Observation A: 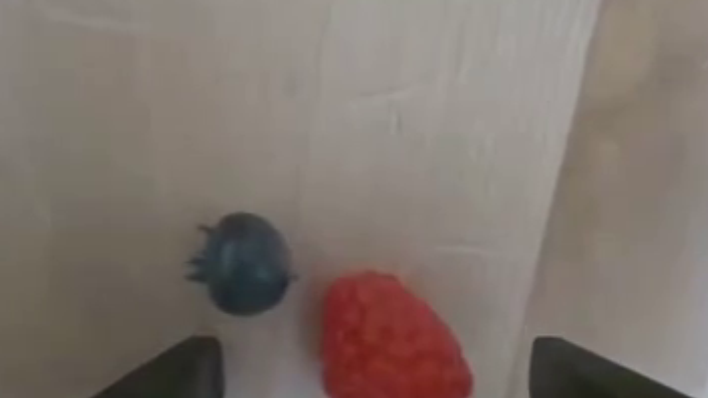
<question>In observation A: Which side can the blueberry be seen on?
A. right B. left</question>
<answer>B</answer>
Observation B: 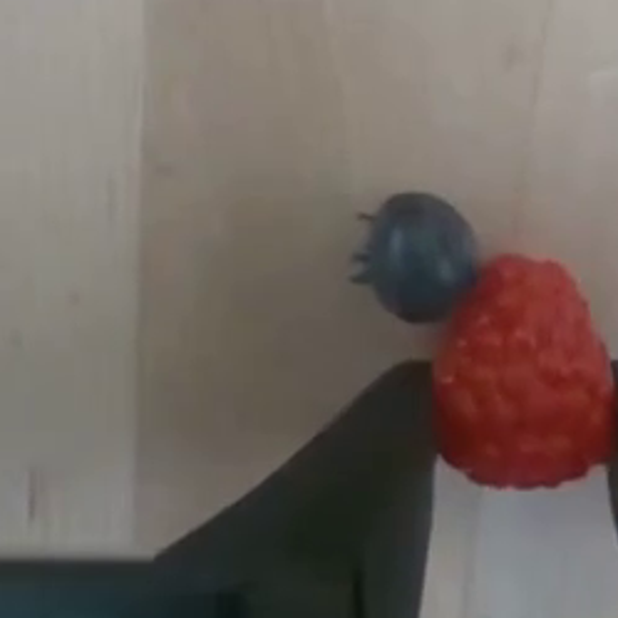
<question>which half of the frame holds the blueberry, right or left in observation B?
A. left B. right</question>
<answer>B</answer>
